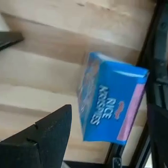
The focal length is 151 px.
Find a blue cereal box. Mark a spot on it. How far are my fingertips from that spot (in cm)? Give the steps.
Where the fingertips would meet: pixel (112, 109), depth ≈ 10.9 cm
Blue cereal box: pixel (111, 105), depth ≈ 12.2 cm
Forward = object depth - fingertip depth = 12.2 - 10.9 = 1.3 cm
Right of the fingertips ≈ 0.0 cm
Down from the fingertips ≈ -0.2 cm
Total distance = sqrt(forward^2 + right^2 + down^2) = sqrt(1.3^2 + 0.0^2 + (-0.2)^2) = 1.3 cm
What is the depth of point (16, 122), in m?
0.252
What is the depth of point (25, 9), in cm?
20.3
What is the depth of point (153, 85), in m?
0.194
